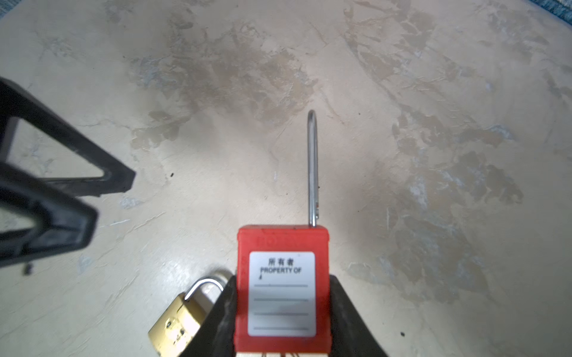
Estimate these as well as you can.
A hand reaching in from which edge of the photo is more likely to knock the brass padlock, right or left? Left.
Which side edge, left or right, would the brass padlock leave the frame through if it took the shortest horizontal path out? Left.
